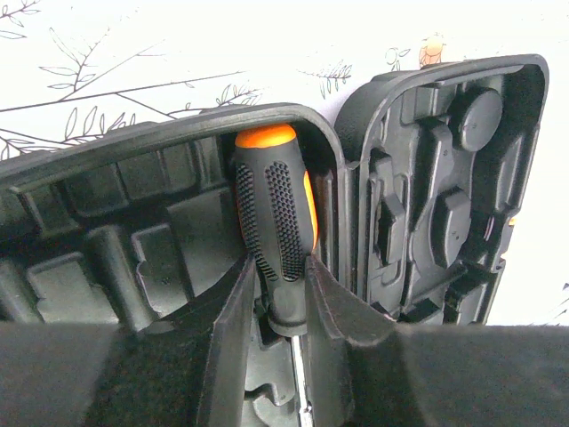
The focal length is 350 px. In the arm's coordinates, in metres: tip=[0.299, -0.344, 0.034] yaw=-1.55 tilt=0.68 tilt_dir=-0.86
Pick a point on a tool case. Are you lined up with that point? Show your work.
Tool case: at (444, 178)
Where the gripper would land if lowered vertically: (278, 261)
Gap right in the image ≈ 0.114 m
Gap up in the image ≈ 0.015 m
Image right, in the arm's axes = (cos(yaw), sin(yaw)) = (cos(-1.55), sin(-1.55)) = (0.021, -1.000)
Image up, in the arm's axes = (-sin(yaw), cos(yaw)) = (1.000, 0.021)
Move = gap right × image right + gap up × image up = 0.114 × (0.021, -1.000) + 0.015 × (1.000, 0.021) = (0.017, -0.114) m
Goal = tip + move = (0.299, -0.344) + (0.017, -0.114) = (0.316, -0.458) m
Distance to move = √(0.017² + (-0.114)²) = 0.115 m
Lined up (within 0.02 m)? 0.115 ≥ 0.02, so no
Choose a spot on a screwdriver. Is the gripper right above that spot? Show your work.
Screwdriver: at (274, 213)
Where the gripper would land if lowered vertically: (278, 261)
Gap right in the image ≈ -0.005 m
Gap up in the image ≈ 0.026 m
Image right, in the arm's axes = (cos(yaw), sin(yaw)) = (cos(-1.55), sin(-1.55)) = (0.021, -1.000)
Image up, in the arm's axes = (-sin(yaw), cos(yaw)) = (1.000, 0.021)
Move = gap right × image right + gap up × image up = -0.005 × (0.021, -1.000) + 0.026 × (1.000, 0.021) = (0.026, 0.006) m
Goal = tip + move = (0.299, -0.344) + (0.026, 0.006) = (0.325, -0.338) m
Distance to move = √(0.026² + 0.006²) = 0.027 m
Lined up (within 0.02 m)? 0.027 ≥ 0.02, so no
